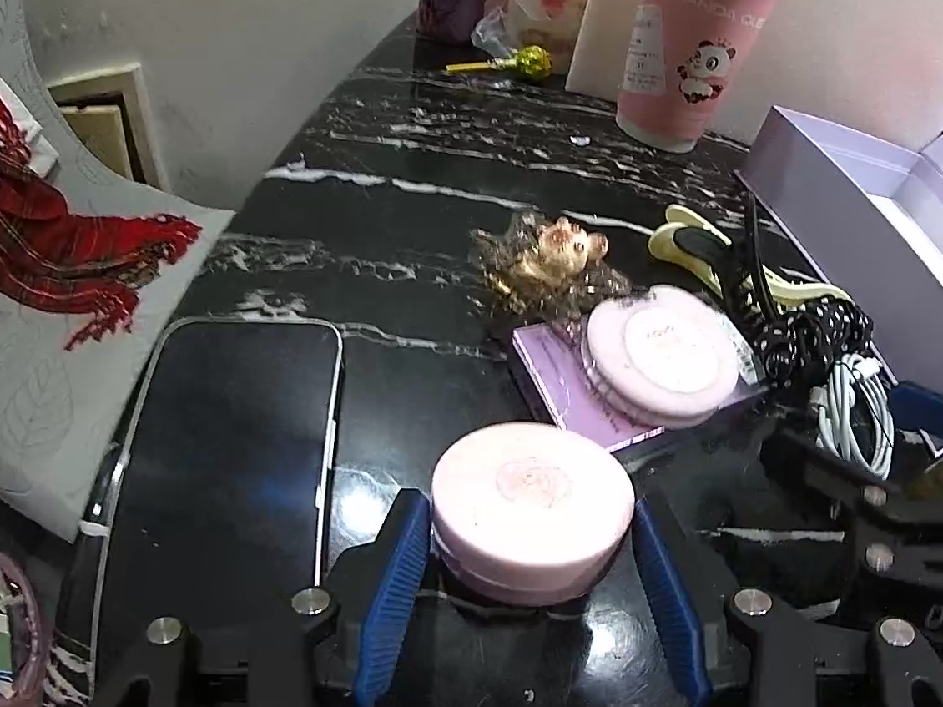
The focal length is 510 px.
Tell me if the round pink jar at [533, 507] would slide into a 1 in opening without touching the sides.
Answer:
no
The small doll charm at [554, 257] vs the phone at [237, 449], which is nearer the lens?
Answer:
phone
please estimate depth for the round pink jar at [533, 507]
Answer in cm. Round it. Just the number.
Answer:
11
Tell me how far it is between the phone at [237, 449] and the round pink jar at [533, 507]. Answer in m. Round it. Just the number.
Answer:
0.09
